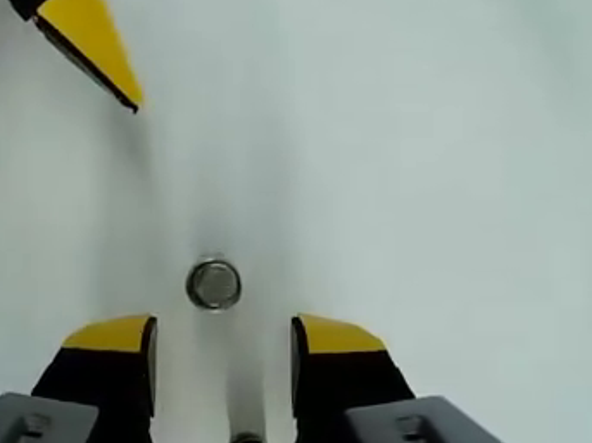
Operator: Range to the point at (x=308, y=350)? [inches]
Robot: 3.8 inches.
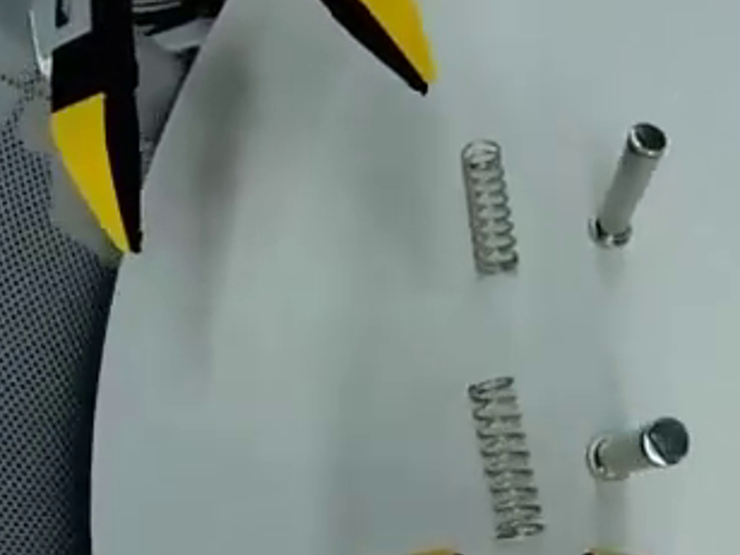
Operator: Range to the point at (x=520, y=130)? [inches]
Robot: 8.0 inches.
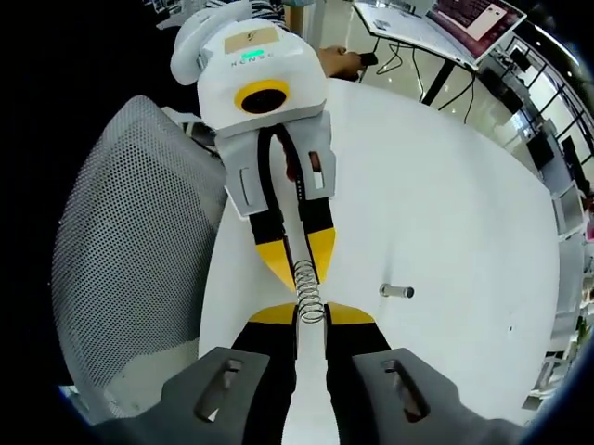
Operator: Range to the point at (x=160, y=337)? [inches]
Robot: 6.4 inches.
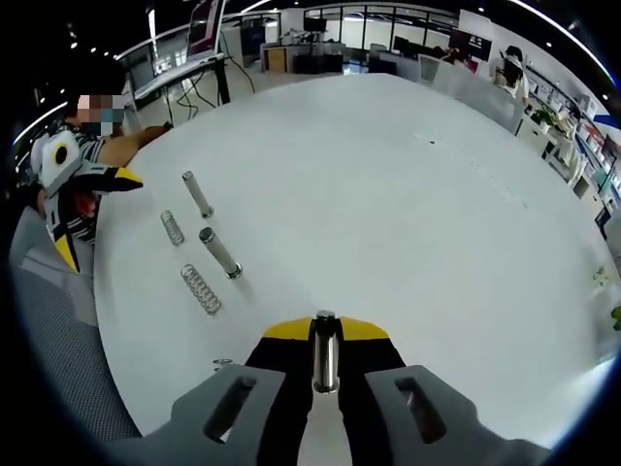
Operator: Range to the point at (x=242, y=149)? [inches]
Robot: 11.6 inches.
